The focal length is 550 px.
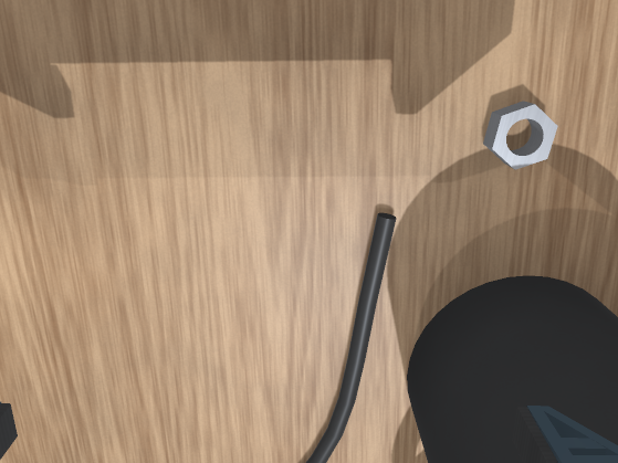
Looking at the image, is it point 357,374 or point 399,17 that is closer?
point 399,17

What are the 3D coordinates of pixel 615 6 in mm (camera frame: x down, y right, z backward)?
(-73, 100, -176)

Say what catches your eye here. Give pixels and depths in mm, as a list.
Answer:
- mug (524, 365): 161 mm
- nut (534, 143): 186 mm

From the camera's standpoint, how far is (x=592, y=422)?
5.25 inches

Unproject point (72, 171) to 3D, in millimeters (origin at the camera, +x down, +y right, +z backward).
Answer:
(-21, -84, -193)

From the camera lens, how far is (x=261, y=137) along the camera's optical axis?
0.19m

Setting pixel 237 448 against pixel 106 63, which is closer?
pixel 106 63

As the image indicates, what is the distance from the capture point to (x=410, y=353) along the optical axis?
21.9 centimetres

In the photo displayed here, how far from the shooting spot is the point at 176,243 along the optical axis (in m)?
0.20

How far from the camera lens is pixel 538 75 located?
18.4cm

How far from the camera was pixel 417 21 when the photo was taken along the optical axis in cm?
17.7

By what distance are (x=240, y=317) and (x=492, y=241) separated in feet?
0.33

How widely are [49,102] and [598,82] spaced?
18.7 centimetres

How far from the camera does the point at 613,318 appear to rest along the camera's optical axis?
0.18 m

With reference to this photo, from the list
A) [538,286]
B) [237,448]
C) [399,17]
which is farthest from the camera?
[237,448]

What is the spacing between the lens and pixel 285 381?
22.3 centimetres

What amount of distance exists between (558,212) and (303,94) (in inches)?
4.04

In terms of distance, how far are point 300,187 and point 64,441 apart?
0.488 feet
